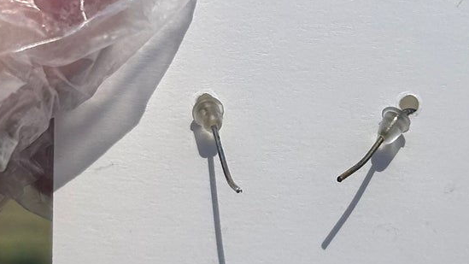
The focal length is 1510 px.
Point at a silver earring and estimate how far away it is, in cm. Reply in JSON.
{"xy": [213, 125], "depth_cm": 17.6}
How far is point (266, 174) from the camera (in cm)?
17.6
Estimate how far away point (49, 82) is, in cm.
17.6
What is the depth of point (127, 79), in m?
0.18
